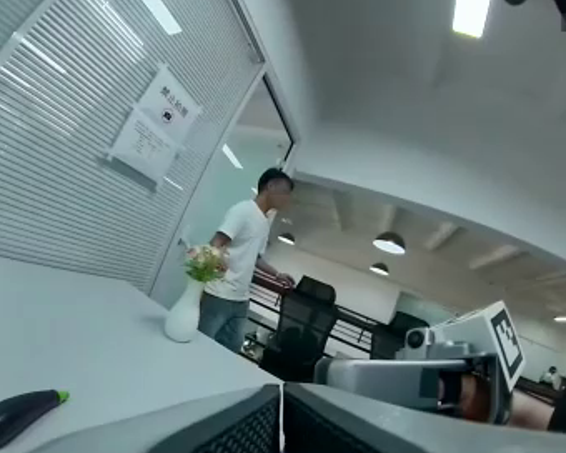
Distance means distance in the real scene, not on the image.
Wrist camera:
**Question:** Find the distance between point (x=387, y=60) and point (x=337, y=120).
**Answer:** 0.89 meters.

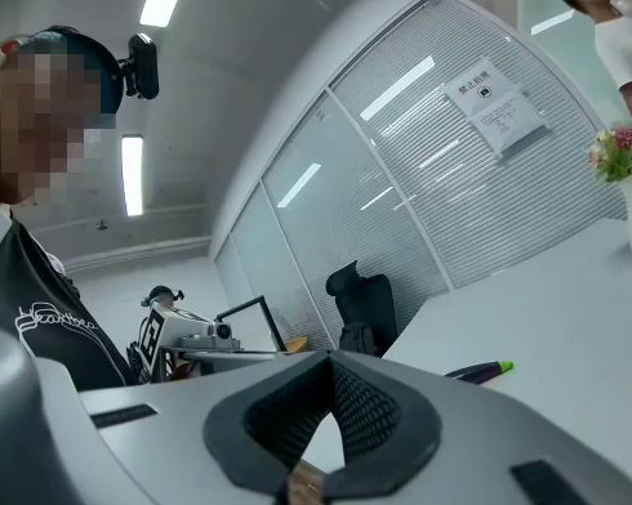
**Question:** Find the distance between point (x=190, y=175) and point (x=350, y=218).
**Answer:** 3.13 meters.

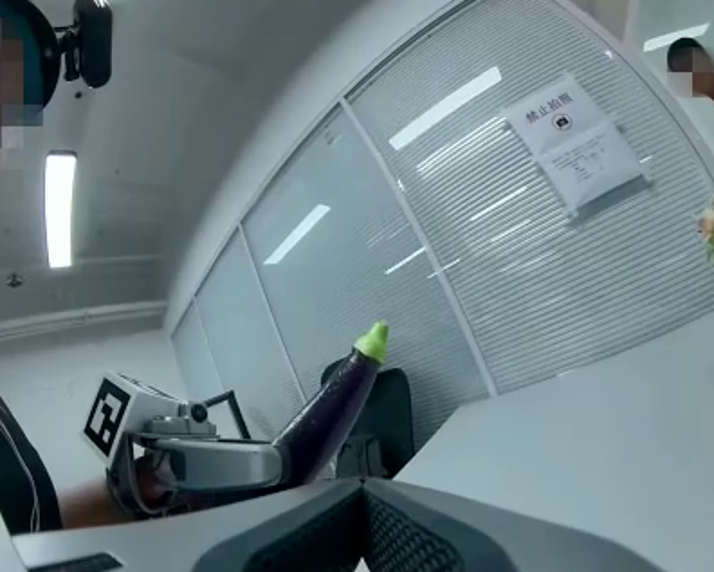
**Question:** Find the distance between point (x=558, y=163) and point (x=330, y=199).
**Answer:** 1.09 meters.

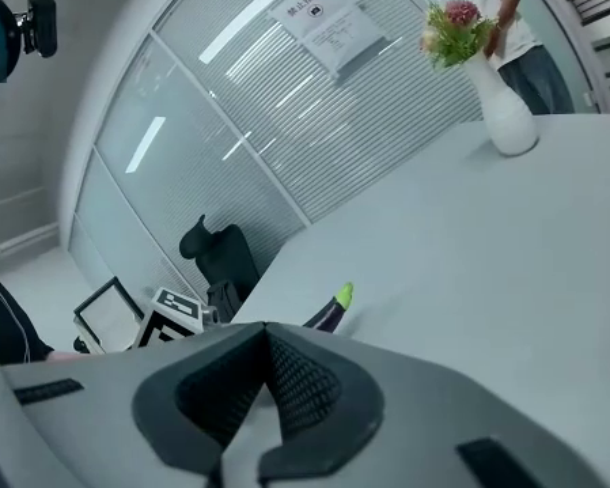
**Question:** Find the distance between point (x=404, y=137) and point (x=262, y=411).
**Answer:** 1.08 meters.

